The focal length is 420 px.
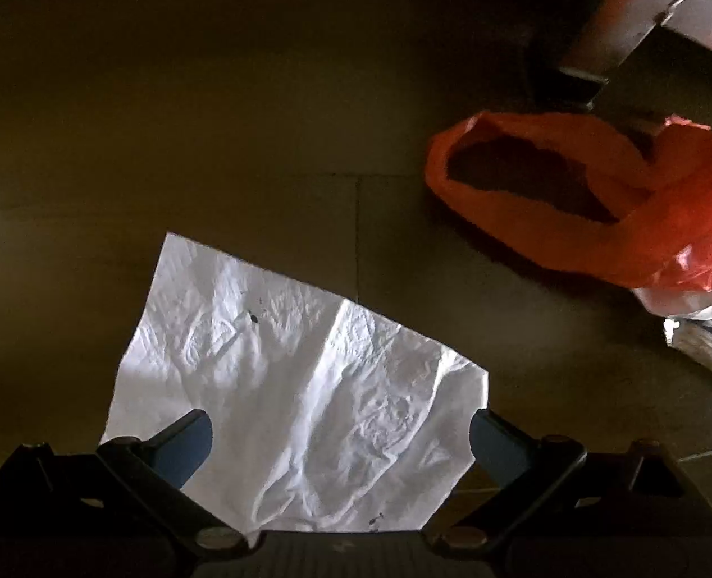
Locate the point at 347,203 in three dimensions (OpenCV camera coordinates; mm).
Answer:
(-4, -36, 176)

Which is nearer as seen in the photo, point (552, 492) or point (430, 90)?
point (552, 492)

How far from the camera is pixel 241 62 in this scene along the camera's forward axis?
0.588 ft

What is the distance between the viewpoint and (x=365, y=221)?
6.93 inches

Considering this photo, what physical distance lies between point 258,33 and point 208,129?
59 mm

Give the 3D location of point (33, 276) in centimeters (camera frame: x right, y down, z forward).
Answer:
(-16.5, -0.9, 16.9)

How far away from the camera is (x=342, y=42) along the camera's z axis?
0.180 m

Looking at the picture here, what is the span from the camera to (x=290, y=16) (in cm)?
18.0

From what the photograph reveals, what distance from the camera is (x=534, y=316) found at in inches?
6.95

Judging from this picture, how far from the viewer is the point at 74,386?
166 mm

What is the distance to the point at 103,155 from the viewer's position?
0.175 meters

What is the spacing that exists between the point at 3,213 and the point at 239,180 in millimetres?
146

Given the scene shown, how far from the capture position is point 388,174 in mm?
178

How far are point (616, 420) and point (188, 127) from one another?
0.826 ft

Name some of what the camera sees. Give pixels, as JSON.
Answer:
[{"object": "orange plastic bag", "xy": [628, 210]}, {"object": "crumpled white paper napkin", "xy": [302, 395]}, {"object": "wooden furniture leg", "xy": [616, 24]}]

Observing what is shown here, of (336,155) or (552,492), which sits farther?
(336,155)

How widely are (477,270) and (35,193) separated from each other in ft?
0.746
